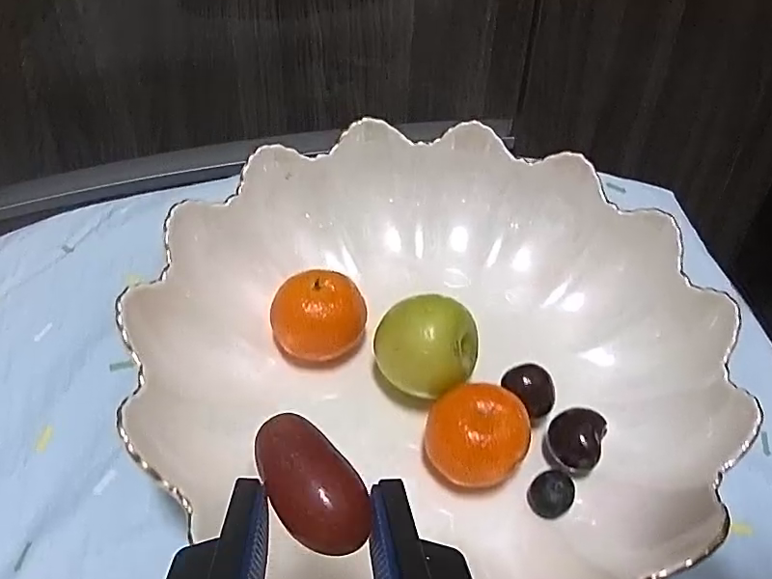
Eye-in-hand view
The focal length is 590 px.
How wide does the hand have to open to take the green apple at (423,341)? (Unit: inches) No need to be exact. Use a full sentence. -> Side to side, the width of the green apple at (423,341) is about 2 inches.
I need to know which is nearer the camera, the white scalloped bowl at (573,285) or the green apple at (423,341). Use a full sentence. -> Out of the white scalloped bowl at (573,285) and the green apple at (423,341), closest to the camera is the green apple.
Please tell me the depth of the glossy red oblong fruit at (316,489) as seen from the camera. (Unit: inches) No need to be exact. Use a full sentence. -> Looking through the camera, the glossy red oblong fruit at (316,489) is about 5 inches away.
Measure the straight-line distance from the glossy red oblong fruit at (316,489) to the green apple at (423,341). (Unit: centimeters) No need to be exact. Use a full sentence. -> Measured point to point, the glossy red oblong fruit at (316,489) and the green apple at (423,341) are 16 centimeters apart.
